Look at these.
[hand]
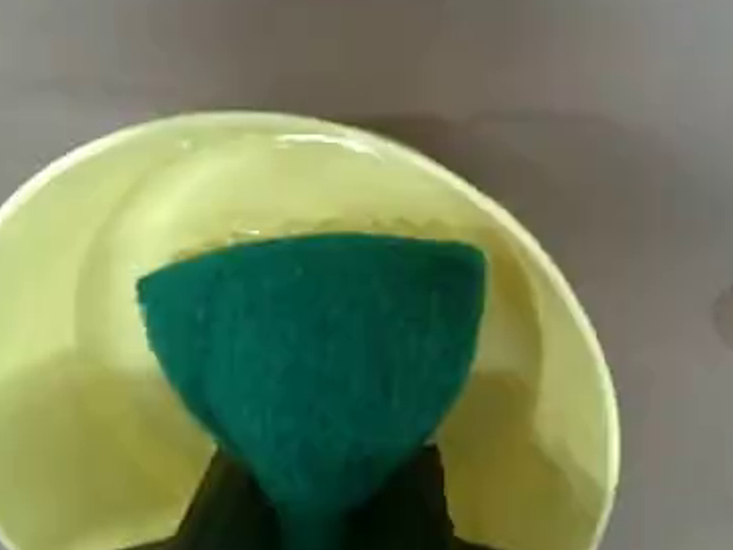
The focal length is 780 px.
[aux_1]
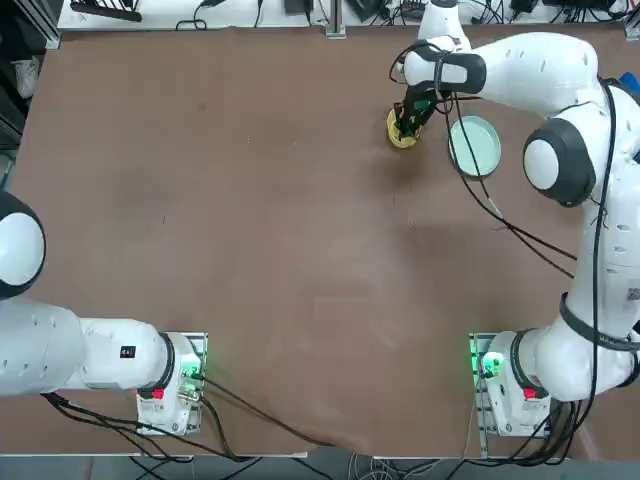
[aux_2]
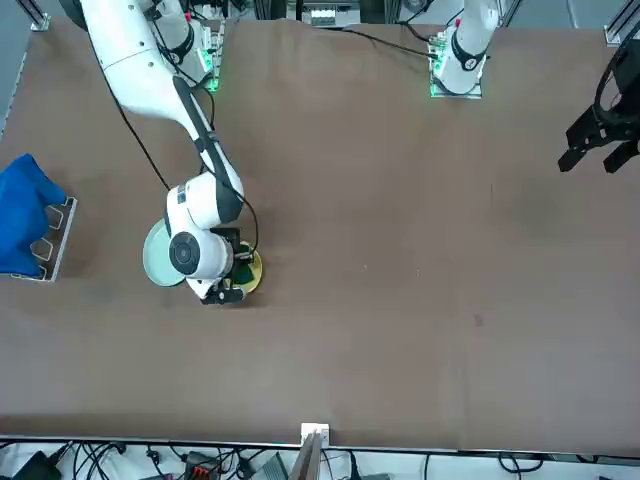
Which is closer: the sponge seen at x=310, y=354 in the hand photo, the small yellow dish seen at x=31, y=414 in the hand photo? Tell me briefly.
The sponge, by the look of it.
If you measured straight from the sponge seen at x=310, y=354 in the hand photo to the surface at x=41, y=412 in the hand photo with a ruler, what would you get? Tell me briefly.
About 6.5 centimetres, straight-line.
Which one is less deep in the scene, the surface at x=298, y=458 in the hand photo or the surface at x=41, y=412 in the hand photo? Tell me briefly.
The nearer one is the surface at x=298, y=458 in the hand photo.
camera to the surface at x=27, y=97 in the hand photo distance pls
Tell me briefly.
Estimated at 16.4 centimetres.
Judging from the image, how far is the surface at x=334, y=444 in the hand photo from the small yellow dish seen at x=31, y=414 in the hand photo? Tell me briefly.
Straight line: 6.8 centimetres.
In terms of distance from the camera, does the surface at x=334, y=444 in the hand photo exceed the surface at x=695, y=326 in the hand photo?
No.
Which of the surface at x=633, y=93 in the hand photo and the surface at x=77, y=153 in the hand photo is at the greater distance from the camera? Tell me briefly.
The surface at x=633, y=93 in the hand photo, I'd say.
